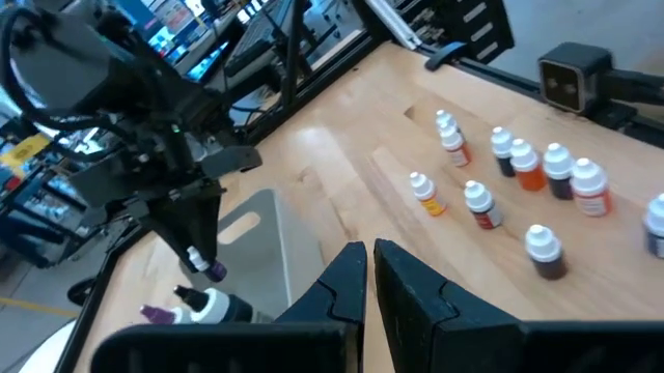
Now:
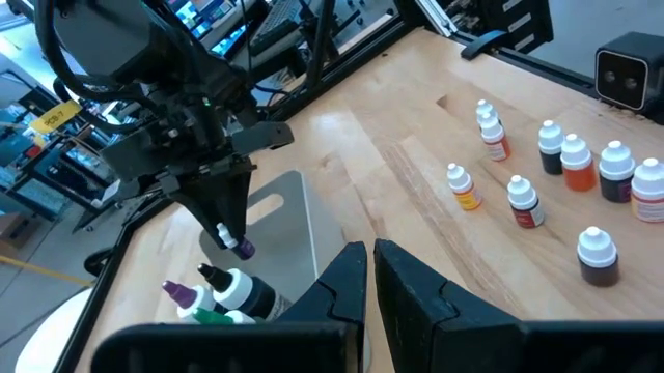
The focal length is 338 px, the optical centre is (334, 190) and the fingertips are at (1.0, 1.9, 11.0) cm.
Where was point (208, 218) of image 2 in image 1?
[178, 242]
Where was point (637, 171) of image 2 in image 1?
[574, 170]
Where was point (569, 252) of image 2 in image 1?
[524, 249]
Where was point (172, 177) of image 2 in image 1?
[142, 203]
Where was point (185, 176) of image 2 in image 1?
[155, 201]
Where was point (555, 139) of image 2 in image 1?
[505, 144]
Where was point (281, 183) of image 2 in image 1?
[255, 202]
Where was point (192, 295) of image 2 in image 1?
[170, 317]
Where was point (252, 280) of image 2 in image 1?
[229, 298]
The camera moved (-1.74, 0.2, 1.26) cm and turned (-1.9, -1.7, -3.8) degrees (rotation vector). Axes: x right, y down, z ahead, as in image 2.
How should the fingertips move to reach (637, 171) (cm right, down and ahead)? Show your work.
In image 1: (574, 170)
Lens distortion: small
Without the rotation = (574, 170) rotated by (1.9, 1.7, 3.8) degrees = (591, 175)
Shift in x = 591 - 637 = -46 px
Pixels from centre = 591 - 334 = 257 px
Depth = (focal length * move right - pixels from centre * move ahead) / shift = (338 * (-1.74) - 257 * 1.26) / (-46) = (-588.12 - 323.82) / (-46) = -911.94 / (-46) = 19.8 cm
Right of the camera ≈ 18.0 cm
Down from the camera ≈ -1.1 cm
Offset = (right, down, depth) - fingertips = (18.0, -1.1, 19.8) - (1.0, 1.9, 11.0) = (17.0, -3.0, 8.8) cm
Is that point where the fingertips would close? no
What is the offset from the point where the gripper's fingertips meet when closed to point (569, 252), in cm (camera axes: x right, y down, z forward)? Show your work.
In image 1: (524, 249)
Lens distortion: small
Without the rotation = (524, 249) rotated by (1.9, 1.7, 3.8) degrees = (532, 251)
Shift in x = 532 - 569 = -37 px
Pixels from centre = 532 - 334 = 198 px
Depth = (focal length * move right - pixels from centre * move ahead) / shift = (338 * (-1.74) - 198 * 1.26) / (-37) = (-588.12 - 249.48) / (-37) = -837.6 / (-37) = 22.6 cm
Right of the camera ≈ 15.9 cm
Down from the camera ≈ 4.3 cm
Offset = (right, down, depth) - fingertips = (15.9, 4.3, 22.6) - (1.0, 1.9, 11.0) = (14.9, 2.4, 11.6) cm
Is that point where the fingertips would close? no
